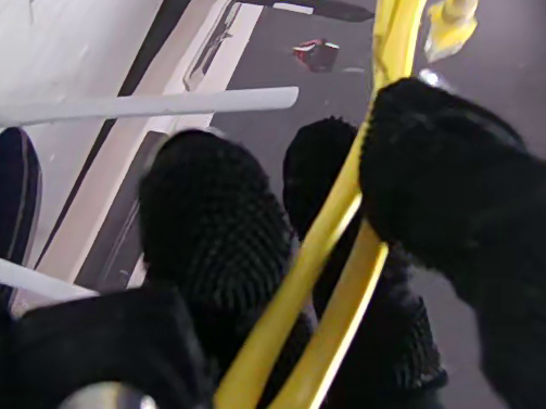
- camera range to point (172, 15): 79 cm
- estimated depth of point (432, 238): 7 cm
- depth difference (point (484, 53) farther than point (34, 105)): 46 cm
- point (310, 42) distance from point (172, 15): 19 cm
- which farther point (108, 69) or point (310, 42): Point (310, 42)
